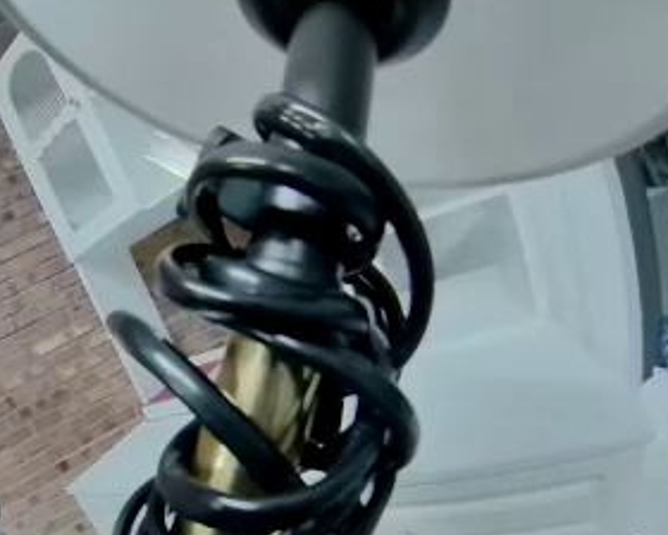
Let me know the depth of the spot at 103,240.
1: 23.0 centimetres
2: 81.7 centimetres
3: 43.3 centimetres
4: 12.2 centimetres
2
Let me know the depth of the spot at 499,347.
1: 68.5 centimetres
2: 31.6 centimetres
1
Let me know the depth of the spot at 430,421.
1: 53.0 centimetres
2: 106.4 centimetres
1
Let me know the depth of the spot at 464,509.
1: 39.3 centimetres
2: 18.2 centimetres
1
Let me know the depth of the spot at 172,533.
1: 34.8 centimetres
2: 5.8 centimetres
3: 19.1 centimetres
4: 10.5 centimetres
2
